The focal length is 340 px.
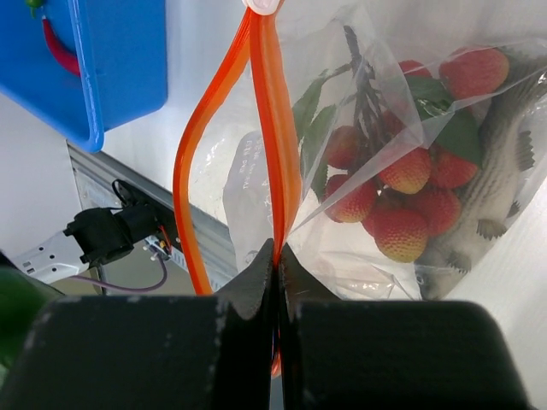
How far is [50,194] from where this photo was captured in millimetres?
760

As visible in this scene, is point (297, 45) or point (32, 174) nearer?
point (297, 45)

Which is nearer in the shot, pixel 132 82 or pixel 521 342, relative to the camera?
pixel 521 342

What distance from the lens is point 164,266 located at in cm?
67.5

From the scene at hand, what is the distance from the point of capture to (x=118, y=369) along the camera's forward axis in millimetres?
30

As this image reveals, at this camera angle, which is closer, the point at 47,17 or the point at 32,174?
the point at 47,17

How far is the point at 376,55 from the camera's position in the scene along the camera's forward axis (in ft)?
0.942

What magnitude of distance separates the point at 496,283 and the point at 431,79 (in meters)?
0.195

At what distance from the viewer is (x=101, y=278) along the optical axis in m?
0.949

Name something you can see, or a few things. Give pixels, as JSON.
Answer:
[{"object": "zipper", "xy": [273, 128]}]

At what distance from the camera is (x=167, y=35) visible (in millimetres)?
438

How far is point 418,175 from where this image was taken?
250 millimetres

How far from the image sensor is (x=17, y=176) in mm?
689

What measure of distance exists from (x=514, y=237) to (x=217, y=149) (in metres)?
0.353

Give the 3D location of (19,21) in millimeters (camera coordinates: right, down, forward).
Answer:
(-443, -303, 570)

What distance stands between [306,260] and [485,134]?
22.0 centimetres

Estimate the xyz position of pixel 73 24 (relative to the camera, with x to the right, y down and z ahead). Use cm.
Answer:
(-20.6, -17.6, 33.4)

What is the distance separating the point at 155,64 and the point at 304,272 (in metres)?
0.422
